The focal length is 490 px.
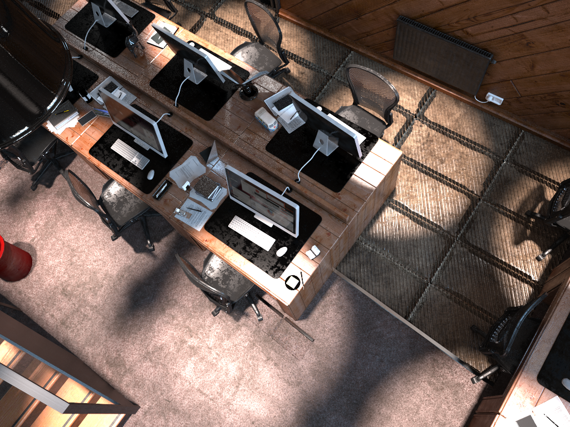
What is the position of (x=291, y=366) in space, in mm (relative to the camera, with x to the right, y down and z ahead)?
(65, 1425, 4588)

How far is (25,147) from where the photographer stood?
17.5 feet

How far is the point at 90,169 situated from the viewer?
18.6 feet

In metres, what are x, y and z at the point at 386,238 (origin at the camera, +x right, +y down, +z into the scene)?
(1.01, 0.25, 4.96)

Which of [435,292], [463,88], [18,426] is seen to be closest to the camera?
[18,426]

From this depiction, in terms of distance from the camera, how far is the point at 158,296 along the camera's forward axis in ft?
16.4

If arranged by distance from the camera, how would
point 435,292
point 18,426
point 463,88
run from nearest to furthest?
point 18,426 → point 435,292 → point 463,88

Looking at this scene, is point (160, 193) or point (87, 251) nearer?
point (160, 193)

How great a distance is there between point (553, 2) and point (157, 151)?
3568mm

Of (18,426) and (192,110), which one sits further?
(192,110)

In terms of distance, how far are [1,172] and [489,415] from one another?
18.6 ft

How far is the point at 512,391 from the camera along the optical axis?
363 centimetres

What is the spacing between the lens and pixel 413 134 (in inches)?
211

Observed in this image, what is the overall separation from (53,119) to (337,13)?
327 cm

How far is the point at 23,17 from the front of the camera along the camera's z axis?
1.17 meters

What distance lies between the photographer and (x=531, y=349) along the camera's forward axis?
3.74 meters

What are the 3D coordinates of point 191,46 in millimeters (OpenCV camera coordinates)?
(-856, -1522, 4506)

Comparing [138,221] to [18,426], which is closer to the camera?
[18,426]

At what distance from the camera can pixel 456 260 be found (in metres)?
4.79

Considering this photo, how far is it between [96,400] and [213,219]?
70.0 inches

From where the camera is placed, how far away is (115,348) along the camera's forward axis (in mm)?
4850

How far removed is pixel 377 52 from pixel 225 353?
3731 mm

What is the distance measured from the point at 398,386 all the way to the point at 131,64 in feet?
13.7
